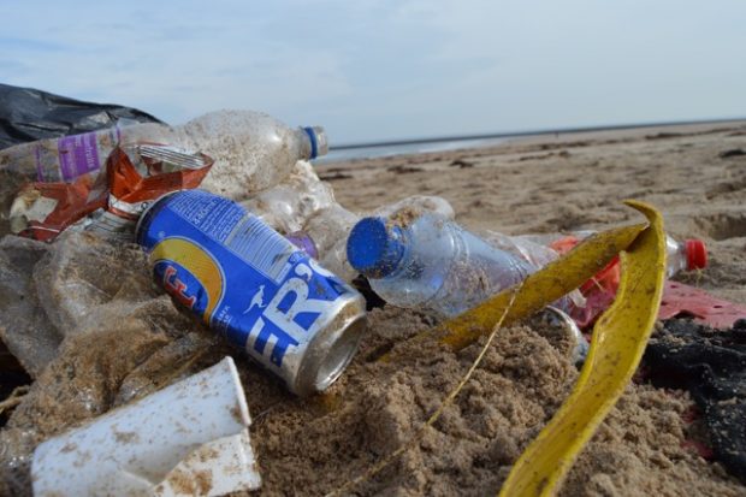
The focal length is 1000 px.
The crushed drink can at x=254, y=287 and the clear plastic bottle at x=431, y=264 differ in depth, and the closer of them is the crushed drink can.
Measured from the camera, the blue bottle cap at x=374, y=247 is 56.7 cm away.
From the camera's viewpoint, the closer of pixel x=720, y=427 and the crumpled red packaging is pixel x=720, y=427.
The blue bottle cap at x=374, y=247 and the crumpled red packaging at x=108, y=194 are 17.3 cm apart.
The z-distance from the camera to pixel x=153, y=157 is 63.6 cm.
Pixel x=106, y=354 is at a depth of 55.4 cm.
The distance from the camera to pixel x=37, y=397 is 52.4 cm.
